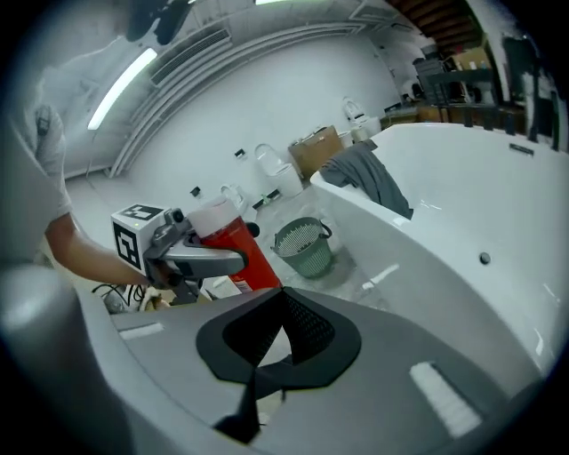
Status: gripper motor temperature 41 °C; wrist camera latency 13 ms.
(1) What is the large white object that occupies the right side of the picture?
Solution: A bathtub
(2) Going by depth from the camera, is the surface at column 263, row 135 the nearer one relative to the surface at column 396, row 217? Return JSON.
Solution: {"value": false}
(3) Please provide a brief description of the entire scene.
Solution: A wide-angle view shows a bright indoor space with a large white bathtub on the right, which has a grey cloth draped over its rim. A device bearing black-and-white square markers is next to a red container with a pale top, and a green basket stands beyond it. Toilets and a cardboard box are visible against the white wall in the background.
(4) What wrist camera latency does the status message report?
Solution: The reported wrist camera latency is 13 ms.
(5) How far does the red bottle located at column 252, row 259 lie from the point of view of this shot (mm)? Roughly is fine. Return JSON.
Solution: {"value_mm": 164}
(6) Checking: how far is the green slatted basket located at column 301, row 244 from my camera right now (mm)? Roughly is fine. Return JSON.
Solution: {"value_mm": 1013}
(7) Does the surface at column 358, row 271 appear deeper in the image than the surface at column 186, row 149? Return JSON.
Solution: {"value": false}
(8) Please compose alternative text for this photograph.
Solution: A fisheye view from a gripper shows a white bathtub, a green basket and a red container in a bright room.
